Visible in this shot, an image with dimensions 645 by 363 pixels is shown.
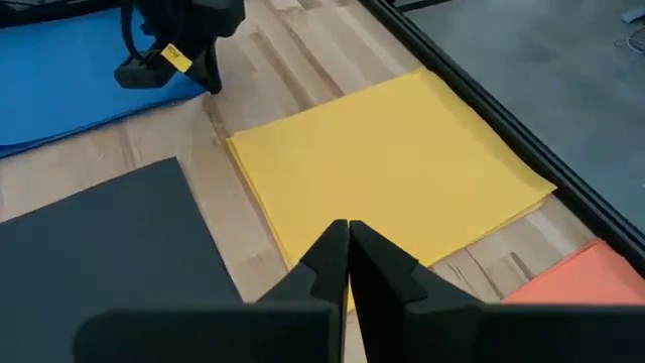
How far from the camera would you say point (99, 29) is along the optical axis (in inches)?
18.61

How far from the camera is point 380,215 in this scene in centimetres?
34.6

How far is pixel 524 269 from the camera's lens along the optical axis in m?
0.325

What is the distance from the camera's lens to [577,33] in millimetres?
2185

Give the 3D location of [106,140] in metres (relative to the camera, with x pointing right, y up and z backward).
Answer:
(-0.249, 0.048, -0.373)

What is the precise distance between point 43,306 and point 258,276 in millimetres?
182

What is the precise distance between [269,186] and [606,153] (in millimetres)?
1975

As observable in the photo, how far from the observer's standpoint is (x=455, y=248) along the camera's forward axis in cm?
33.1

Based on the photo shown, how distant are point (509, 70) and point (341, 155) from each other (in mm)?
2004

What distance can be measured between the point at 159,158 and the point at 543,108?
2.028 meters

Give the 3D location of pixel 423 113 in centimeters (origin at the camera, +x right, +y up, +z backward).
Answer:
(13.3, 9.1, -42.8)

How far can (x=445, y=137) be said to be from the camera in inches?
16.05

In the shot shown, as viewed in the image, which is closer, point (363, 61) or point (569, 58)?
point (363, 61)

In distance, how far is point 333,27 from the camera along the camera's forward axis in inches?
20.42

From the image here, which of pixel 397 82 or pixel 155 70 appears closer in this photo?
pixel 155 70

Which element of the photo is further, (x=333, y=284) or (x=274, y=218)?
(x=274, y=218)

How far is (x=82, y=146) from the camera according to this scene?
367 millimetres
